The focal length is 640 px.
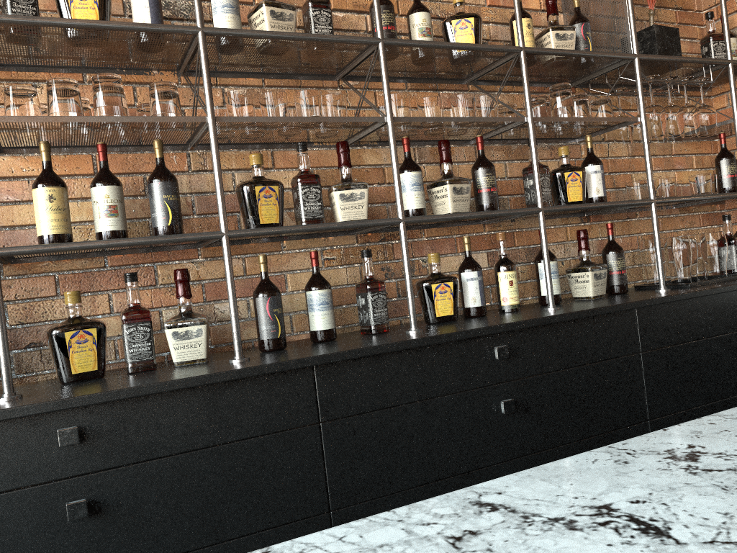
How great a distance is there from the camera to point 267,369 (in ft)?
5.40

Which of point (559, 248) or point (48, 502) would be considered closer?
point (48, 502)

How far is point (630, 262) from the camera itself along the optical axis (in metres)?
2.93

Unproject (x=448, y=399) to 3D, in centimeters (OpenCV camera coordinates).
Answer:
(24, 37, 192)

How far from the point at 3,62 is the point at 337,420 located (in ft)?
4.63

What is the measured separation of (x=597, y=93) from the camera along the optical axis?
2.90 metres

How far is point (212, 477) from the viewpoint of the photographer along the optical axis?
63.3 inches

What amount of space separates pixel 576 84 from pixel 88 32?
198 centimetres

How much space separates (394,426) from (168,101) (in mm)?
1117

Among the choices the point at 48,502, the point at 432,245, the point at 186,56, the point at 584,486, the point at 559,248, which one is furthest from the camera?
the point at 559,248

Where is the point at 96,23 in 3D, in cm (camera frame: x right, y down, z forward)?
(-70, -65, 165)

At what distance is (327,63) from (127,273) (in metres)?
0.98

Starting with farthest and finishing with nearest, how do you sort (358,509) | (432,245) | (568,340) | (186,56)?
(432,245) → (568,340) → (186,56) → (358,509)

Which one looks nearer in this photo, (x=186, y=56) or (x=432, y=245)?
(x=186, y=56)

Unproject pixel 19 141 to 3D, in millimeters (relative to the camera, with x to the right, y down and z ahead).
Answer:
(-994, -384, 1815)

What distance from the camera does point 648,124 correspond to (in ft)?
8.55

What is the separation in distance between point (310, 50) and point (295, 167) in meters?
0.41

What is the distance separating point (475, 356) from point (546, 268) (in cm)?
50

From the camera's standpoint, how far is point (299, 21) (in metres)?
2.29

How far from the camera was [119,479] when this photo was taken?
1.51 meters

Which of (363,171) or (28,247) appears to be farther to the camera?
(363,171)

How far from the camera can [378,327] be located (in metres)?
2.10

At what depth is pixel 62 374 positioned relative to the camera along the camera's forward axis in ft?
5.56
